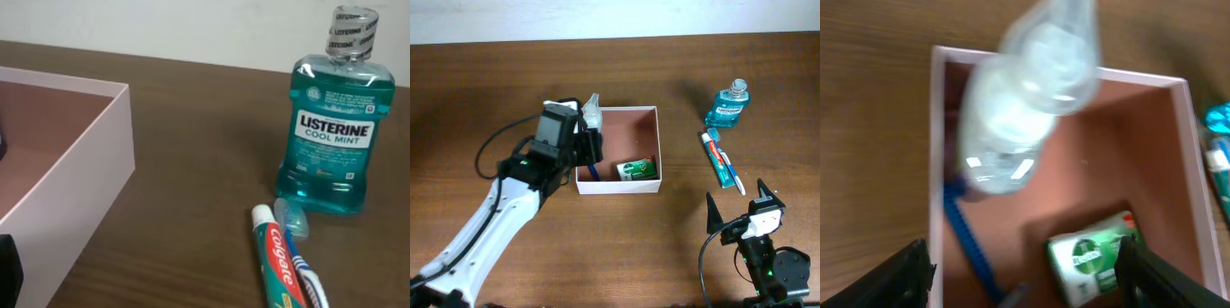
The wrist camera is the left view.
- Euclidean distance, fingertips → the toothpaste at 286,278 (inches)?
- 7.9 in.
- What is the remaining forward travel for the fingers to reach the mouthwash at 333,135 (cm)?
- 20.8 cm.
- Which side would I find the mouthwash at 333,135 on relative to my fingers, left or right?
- Right.
